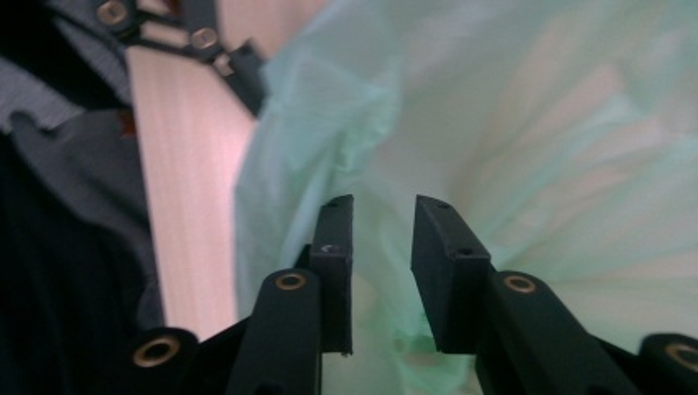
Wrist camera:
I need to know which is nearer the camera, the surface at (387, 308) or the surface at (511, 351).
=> The surface at (511, 351).
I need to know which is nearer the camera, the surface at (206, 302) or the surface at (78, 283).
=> The surface at (206, 302).
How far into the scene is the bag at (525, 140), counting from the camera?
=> ~232 millimeters.
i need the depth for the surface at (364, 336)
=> ~224 millimeters.
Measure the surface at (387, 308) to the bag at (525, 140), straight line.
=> ~141 millimeters.
